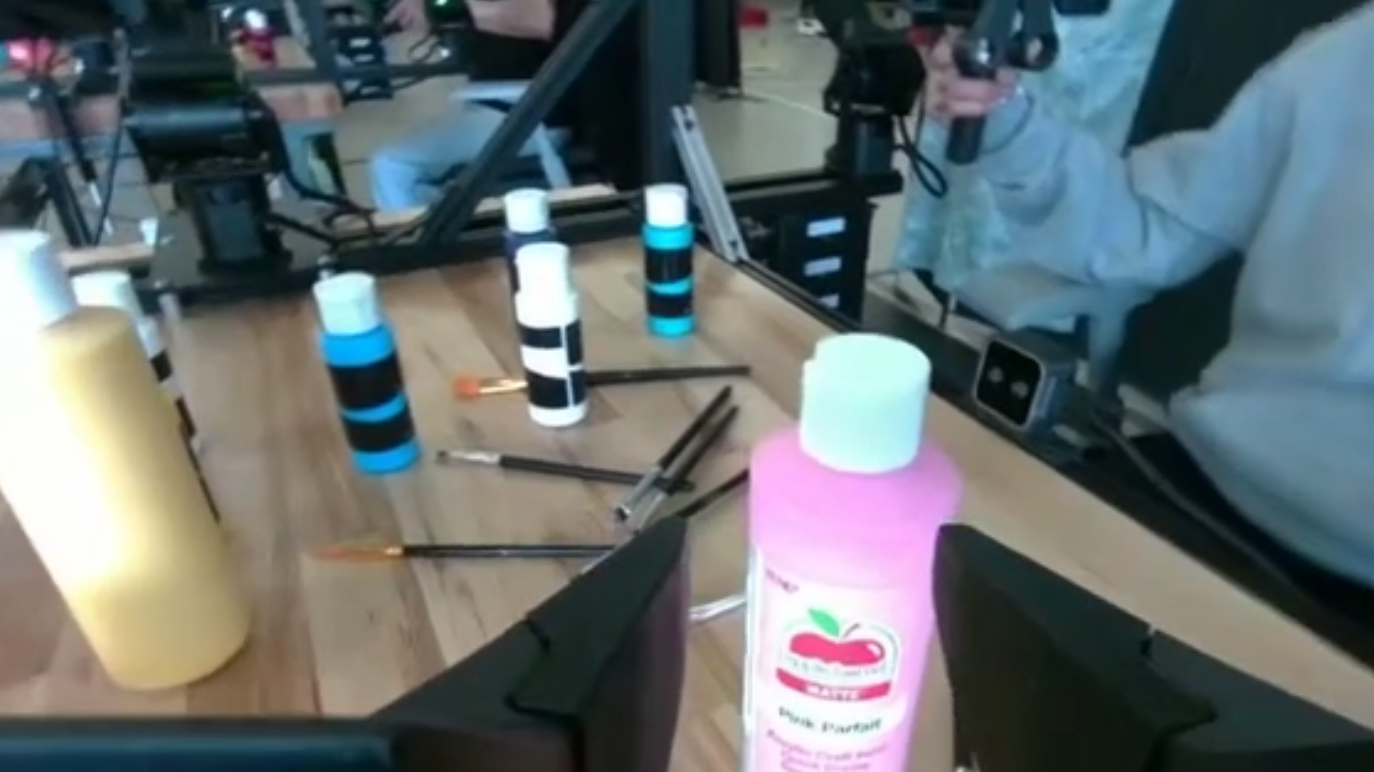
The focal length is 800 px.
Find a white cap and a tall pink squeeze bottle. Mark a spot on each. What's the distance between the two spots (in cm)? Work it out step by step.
White cap: pixel (869, 373), depth ≈ 17.2 cm
Tall pink squeeze bottle: pixel (852, 484), depth ≈ 17.4 cm
Difference across the image ≈ 2.4 cm
Depth difference = 17.4 - 17.2 = 0.2 cm
Straight-line distance = sqrt(difference across the image^2 + depth difference^2) = sqrt(2.4^2 + 0.2^2) = 2.4 cm
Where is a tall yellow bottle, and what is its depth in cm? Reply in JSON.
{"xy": [57, 398], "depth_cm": 23.8}
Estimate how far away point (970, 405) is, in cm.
47.5
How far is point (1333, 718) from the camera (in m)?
0.059
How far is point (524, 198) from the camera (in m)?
0.509
